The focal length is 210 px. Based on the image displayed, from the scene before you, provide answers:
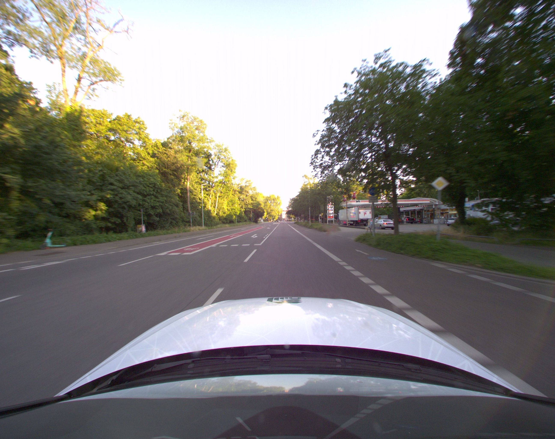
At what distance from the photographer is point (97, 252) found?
12.3 m

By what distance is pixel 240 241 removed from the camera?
1532 cm

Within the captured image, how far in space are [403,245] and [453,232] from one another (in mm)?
10162

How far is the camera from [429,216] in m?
47.1

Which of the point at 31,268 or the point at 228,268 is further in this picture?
the point at 31,268

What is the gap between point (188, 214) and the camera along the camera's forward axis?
117 feet

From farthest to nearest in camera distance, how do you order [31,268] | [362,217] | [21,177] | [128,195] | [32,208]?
1. [362,217]
2. [128,195]
3. [32,208]
4. [21,177]
5. [31,268]

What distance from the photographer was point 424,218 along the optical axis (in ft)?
157

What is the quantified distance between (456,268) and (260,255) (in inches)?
268

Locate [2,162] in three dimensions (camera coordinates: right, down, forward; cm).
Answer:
(-1458, -286, 1084)

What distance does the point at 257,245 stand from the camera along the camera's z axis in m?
12.5

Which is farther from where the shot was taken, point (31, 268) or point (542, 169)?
point (542, 169)

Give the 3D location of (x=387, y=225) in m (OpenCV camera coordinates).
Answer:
(14.72, 0.93, 28.70)

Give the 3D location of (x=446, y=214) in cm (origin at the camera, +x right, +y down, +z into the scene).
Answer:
(3367, -75, 4227)

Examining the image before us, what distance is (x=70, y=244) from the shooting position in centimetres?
1447

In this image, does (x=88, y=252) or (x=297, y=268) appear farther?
(x=88, y=252)

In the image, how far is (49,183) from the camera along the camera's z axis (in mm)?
12341

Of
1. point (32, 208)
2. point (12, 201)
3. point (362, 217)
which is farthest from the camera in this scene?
point (362, 217)

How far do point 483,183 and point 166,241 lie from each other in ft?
82.8

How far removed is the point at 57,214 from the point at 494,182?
31322 millimetres

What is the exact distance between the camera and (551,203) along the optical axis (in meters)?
13.0

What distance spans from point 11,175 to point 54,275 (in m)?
9.22

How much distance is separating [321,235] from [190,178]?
91.9ft
